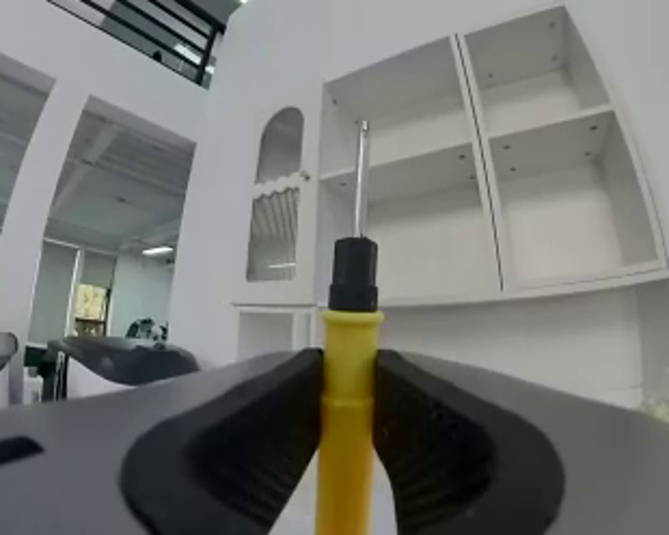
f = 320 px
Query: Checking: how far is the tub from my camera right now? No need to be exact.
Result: Not in frame.
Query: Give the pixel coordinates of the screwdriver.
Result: (344,430)
